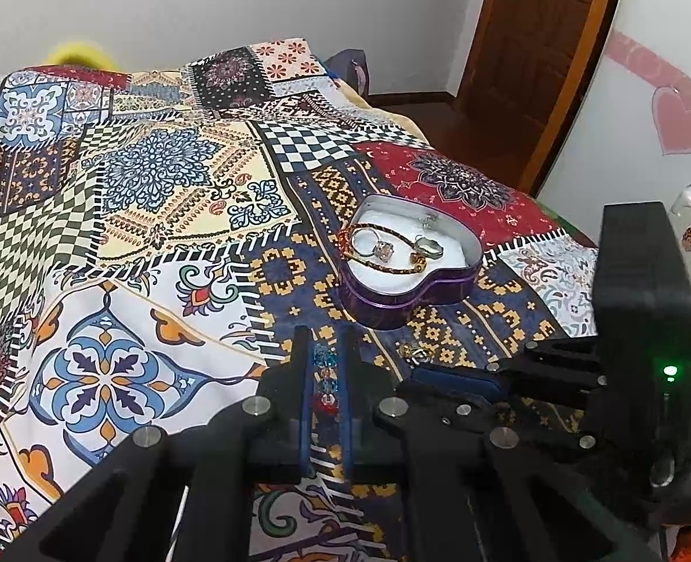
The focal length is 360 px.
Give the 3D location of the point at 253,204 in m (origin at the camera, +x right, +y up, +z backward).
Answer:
(-0.079, 0.065, -0.291)

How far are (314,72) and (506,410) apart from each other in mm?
711

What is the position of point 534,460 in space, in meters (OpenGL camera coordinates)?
(0.041, -0.040, -0.063)

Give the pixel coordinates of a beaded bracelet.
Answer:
(325, 379)

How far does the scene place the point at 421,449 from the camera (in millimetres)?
70

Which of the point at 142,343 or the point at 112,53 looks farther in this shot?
the point at 112,53

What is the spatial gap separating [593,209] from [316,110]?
99.3 cm

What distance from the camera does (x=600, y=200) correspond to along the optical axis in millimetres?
954

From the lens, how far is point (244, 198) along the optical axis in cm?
29.2

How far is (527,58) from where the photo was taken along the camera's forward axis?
56.64 inches

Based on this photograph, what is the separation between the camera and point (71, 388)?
0.14 m

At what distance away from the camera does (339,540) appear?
0.405 feet

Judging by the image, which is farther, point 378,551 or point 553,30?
point 553,30

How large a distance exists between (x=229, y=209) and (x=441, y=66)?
83.58 inches

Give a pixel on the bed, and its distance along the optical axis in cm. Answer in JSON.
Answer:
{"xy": [141, 198], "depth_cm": 27.6}

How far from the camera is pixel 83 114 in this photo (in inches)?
15.56

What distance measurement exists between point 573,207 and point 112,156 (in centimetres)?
131.1

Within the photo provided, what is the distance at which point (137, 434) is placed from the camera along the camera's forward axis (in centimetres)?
6.6

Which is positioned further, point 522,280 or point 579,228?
point 579,228
